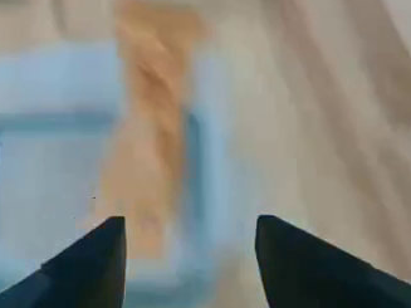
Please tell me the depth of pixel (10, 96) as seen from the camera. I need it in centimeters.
28.6 centimeters
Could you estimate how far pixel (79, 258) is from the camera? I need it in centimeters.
7.6 centimeters
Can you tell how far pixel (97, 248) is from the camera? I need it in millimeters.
81 millimeters
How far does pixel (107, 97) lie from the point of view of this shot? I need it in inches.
10.9 inches
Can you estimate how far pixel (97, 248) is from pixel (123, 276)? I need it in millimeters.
18 millimeters
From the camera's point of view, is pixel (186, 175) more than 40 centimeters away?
No
